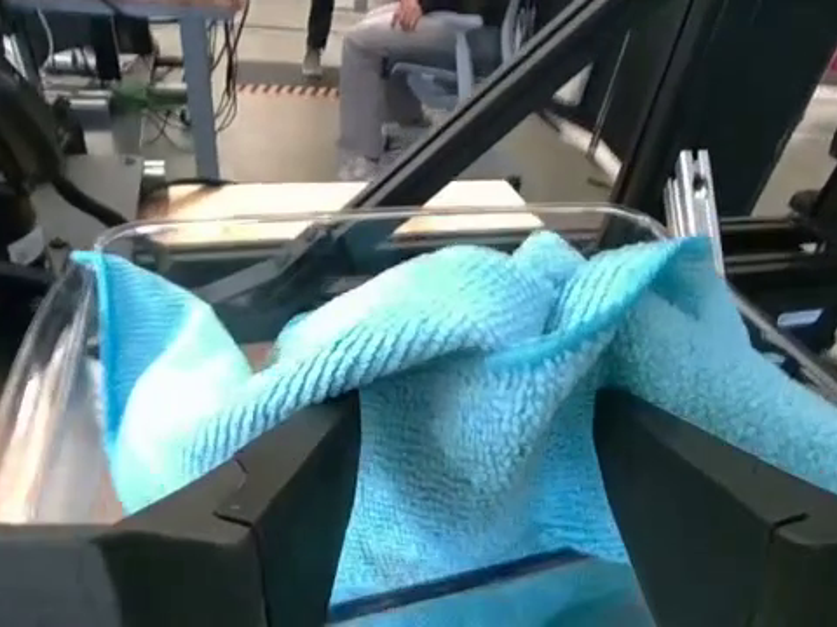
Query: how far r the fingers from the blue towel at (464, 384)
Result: Approximately 18mm
